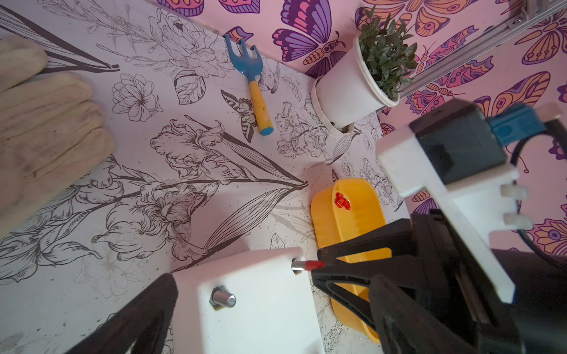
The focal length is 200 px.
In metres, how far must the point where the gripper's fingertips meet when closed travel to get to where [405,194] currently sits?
0.083

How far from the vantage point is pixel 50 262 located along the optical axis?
174mm

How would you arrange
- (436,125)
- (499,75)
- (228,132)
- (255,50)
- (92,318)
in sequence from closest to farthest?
(436,125) → (92,318) → (228,132) → (255,50) → (499,75)

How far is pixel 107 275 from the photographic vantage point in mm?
193

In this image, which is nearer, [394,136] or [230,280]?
[394,136]

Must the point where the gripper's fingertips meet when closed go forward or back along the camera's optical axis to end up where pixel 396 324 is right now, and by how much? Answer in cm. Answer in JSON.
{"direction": "back", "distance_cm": 1.7}

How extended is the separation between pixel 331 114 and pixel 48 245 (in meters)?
0.506

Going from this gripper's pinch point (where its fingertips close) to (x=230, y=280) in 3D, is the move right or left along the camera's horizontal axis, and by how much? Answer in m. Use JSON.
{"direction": "left", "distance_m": 0.033}

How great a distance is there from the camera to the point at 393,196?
2.074ft

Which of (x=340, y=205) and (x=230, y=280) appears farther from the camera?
(x=340, y=205)

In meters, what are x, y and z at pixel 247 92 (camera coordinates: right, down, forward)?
(-0.051, -0.146, 0.380)

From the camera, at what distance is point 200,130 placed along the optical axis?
29.7 cm

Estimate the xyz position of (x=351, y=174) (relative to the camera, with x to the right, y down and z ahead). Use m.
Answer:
(0.202, 0.001, 0.518)

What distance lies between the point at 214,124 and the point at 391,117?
72.8 centimetres

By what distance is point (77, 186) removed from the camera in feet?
0.651

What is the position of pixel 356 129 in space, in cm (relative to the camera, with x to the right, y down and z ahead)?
(25.5, -13.0, 61.4)

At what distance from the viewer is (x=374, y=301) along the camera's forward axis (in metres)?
0.092

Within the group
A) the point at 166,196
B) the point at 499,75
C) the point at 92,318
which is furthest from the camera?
the point at 499,75

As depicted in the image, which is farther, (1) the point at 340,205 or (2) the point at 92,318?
(1) the point at 340,205

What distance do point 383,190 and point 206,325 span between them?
60.6 centimetres

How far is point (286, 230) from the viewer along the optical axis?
1.114 feet

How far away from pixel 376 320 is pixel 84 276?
24.3 centimetres

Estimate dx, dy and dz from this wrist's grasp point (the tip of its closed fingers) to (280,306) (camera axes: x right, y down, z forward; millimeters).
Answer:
(6, 57, 76)

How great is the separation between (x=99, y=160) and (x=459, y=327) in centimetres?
31.5

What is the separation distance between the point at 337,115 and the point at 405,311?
1.539 ft

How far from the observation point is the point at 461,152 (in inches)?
3.68

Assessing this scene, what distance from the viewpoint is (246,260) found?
19.1cm
